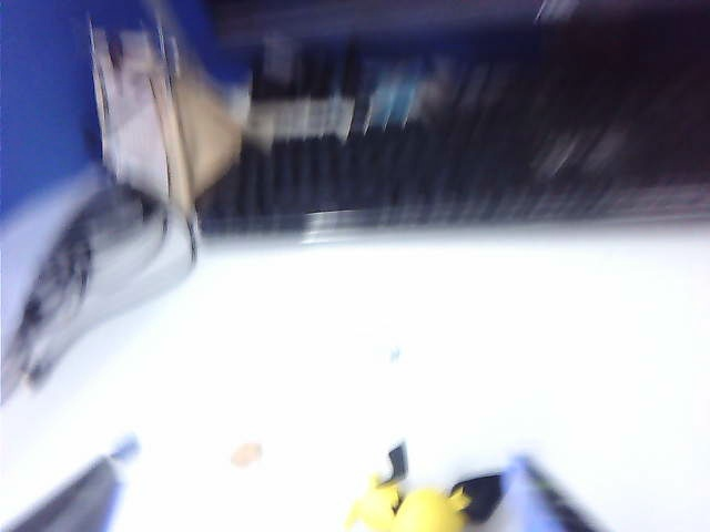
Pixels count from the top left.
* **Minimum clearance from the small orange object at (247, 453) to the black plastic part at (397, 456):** 8 cm
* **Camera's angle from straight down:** 49°
